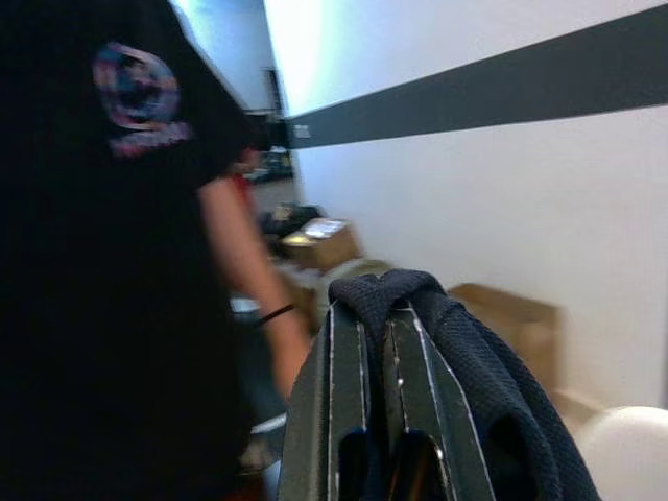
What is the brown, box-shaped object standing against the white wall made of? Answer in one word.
Cardboard
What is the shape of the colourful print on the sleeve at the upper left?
Its main part is roughly round.
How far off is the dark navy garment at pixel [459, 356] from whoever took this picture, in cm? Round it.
9 centimetres.
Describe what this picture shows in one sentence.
A gripper holds up a piece of dark fabric while a person in a black short-sleeved top stands on the left, with a white wall and cardboard boxes behind.
